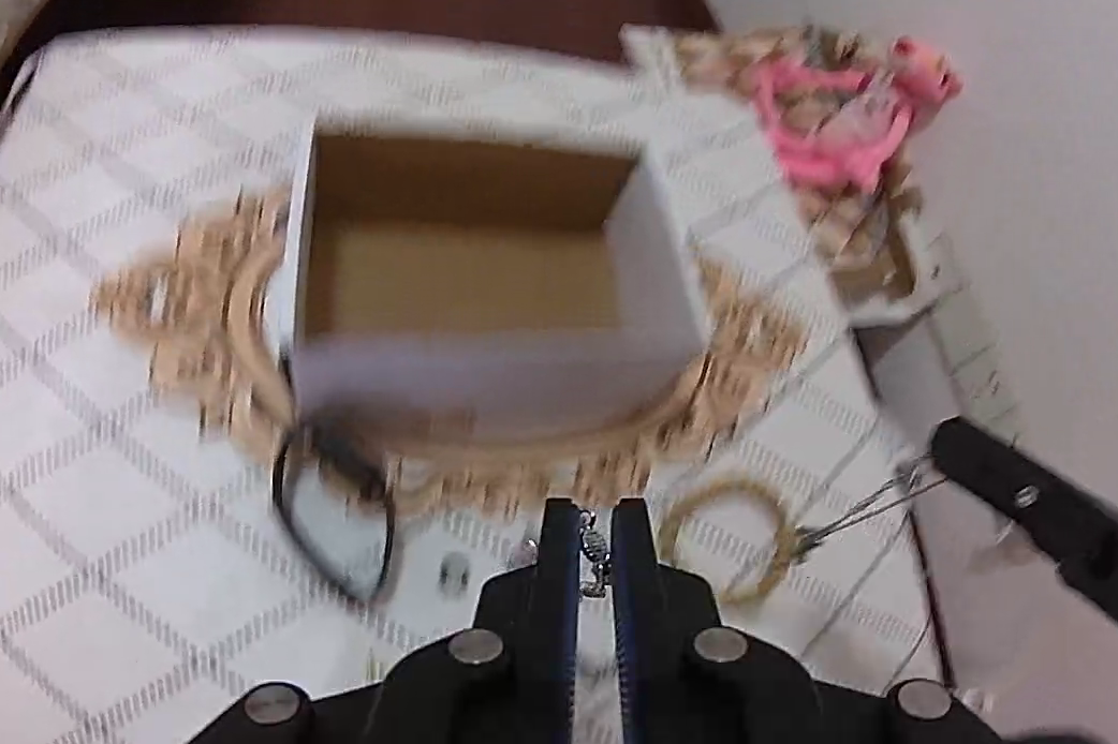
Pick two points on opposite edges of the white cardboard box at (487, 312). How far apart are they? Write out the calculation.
Actual span: about 15.0 cm
Edge pixels: (480, 441), (498, 139)
Span in the image = sqrt((498 - 480)^2 + (441 - 139)^2) = 303 px
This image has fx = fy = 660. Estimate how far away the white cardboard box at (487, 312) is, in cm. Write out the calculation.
Depth = focal length * actual span / span in the image = 660 * 15.0 / 303 = 32.7 cm
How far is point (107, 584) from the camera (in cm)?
21.2
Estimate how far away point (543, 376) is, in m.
0.286
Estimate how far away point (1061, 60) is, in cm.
59.7
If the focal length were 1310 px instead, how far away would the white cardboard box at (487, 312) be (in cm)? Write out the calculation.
Depth = focal length * actual span / span in the image = 1310 * 15.0 / 303 = 64.9 cm
